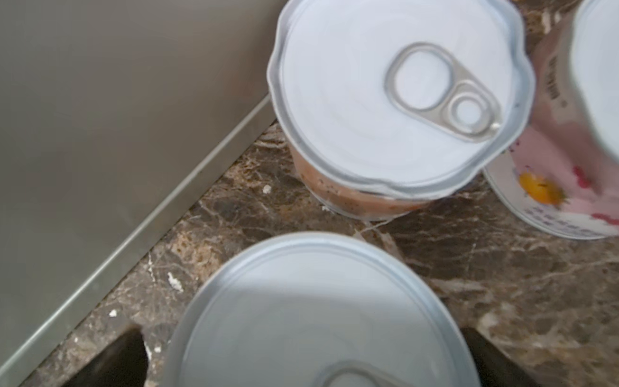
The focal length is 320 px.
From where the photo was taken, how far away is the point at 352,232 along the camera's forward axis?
14.4 centimetres

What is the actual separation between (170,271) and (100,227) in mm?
44

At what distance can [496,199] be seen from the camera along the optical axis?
0.469ft

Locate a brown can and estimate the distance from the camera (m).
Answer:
(400, 71), 0.091 m

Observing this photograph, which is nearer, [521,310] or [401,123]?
[401,123]

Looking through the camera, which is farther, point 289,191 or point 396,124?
point 289,191

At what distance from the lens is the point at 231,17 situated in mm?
87

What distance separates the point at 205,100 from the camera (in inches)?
4.09

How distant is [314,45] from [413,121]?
0.036 meters

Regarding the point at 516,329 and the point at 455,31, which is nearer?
the point at 455,31

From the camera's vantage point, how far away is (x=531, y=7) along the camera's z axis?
0.515 ft

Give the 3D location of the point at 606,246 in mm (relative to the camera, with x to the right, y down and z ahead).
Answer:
(122, 20, 137)

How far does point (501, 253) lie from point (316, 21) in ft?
0.380

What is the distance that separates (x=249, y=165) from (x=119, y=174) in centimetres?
6.3

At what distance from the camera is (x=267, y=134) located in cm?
15.4

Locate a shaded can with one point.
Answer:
[288,287]

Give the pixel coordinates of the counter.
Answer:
(224, 211)

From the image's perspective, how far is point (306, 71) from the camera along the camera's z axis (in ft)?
0.303

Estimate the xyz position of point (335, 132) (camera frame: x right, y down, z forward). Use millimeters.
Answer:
(7, -16, 89)

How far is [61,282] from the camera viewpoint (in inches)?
4.45
